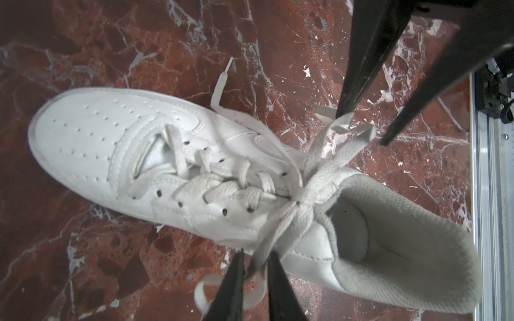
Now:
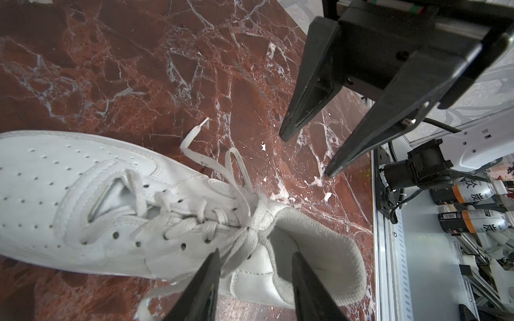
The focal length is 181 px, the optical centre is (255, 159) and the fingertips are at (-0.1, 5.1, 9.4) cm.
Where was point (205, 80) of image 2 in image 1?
[215, 6]
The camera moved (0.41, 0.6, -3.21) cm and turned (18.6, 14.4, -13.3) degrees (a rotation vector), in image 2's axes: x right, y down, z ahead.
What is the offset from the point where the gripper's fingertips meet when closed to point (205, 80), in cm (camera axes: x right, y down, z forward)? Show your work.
Same point in image 1: (215, 6)
Lens distortion: small
Without the rotation = (215, 6) rotated by (-18.6, -14.4, 13.3) degrees = (203, 73)
Disparity in y = 73 - 80 = -7 px, too small to triangulate
Estimated depth ≈ 26.7 cm
Right of the camera ≈ -7.5 cm
Down from the camera ≈ -11.1 cm
From the fingertips = (right, down, depth) - fingertips = (-7.5, -11.1, 26.7) - (-0.1, 5.1, 9.4) = (-7.4, -16.2, 17.3) cm
Is that point where the fingertips would close? no
